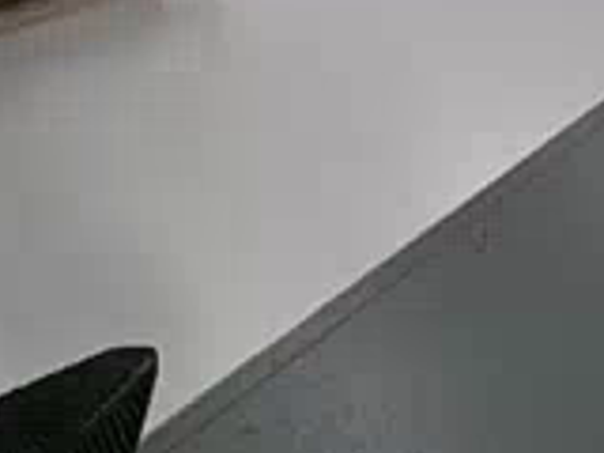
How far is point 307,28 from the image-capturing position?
31.6cm

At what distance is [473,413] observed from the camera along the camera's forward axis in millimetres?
1167

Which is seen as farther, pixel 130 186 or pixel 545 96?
pixel 545 96

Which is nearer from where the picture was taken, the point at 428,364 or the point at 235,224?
the point at 235,224

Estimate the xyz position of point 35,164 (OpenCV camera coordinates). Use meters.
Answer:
(-0.079, -0.020, 0.269)

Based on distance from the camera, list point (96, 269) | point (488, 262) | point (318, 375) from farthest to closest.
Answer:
1. point (488, 262)
2. point (318, 375)
3. point (96, 269)

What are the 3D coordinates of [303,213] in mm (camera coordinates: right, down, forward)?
(2, -5, 290)

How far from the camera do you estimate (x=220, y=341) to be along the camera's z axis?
26.7cm

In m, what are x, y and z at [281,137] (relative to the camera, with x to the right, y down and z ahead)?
(-0.006, -0.032, 0.297)

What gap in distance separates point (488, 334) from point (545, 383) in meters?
0.117

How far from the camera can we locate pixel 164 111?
287 millimetres

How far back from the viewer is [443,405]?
1.159m

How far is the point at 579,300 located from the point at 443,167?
1.058 meters

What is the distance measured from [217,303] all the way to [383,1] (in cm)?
14.4

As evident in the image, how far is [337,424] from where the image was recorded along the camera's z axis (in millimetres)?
1107

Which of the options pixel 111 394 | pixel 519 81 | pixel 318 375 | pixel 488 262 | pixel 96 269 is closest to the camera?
pixel 111 394

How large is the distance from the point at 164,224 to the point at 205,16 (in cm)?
8.1

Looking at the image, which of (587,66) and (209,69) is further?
(587,66)

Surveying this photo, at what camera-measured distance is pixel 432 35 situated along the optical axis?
1.099ft

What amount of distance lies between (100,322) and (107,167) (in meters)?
0.049

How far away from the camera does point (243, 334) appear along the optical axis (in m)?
0.270

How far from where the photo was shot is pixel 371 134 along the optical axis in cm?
31.0

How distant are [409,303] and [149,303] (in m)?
0.958
